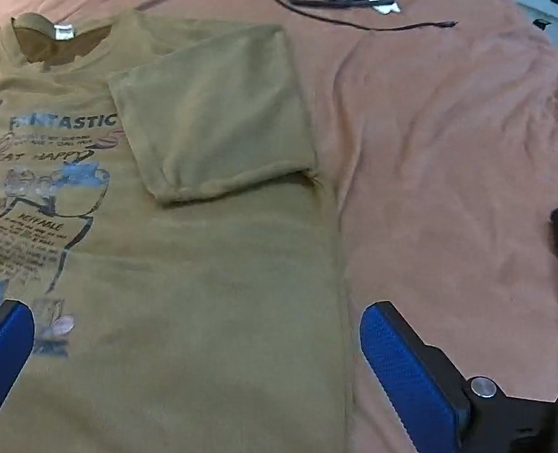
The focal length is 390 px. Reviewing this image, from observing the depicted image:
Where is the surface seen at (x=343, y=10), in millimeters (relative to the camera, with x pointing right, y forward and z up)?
(100, 496, 292)

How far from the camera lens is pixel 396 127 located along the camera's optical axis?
14.86 inches

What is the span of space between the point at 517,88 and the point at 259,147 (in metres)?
0.375

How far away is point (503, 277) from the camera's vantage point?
309 millimetres

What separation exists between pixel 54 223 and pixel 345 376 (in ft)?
0.789

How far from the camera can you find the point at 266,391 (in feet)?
0.784

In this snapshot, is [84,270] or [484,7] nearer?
[84,270]

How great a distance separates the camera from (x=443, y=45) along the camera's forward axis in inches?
18.81

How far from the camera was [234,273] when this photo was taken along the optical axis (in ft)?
0.904

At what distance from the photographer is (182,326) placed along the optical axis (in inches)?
9.91

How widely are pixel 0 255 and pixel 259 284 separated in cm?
19.8

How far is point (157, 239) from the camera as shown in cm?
28.2

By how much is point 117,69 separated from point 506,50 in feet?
1.760

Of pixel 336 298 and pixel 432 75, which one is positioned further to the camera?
pixel 432 75

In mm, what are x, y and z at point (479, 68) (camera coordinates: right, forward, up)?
(276, 460, 198)

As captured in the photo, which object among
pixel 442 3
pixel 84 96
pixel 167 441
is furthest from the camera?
pixel 442 3

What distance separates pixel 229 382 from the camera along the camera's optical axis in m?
0.239

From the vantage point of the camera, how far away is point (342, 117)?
1.221 ft

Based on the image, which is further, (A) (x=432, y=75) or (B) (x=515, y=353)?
(A) (x=432, y=75)

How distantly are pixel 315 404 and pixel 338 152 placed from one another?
208 millimetres

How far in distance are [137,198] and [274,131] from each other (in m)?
0.132

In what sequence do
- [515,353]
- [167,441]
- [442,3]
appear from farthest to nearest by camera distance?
[442,3] → [515,353] → [167,441]

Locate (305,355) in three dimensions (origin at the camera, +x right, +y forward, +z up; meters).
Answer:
(0.019, 0.254, -0.083)
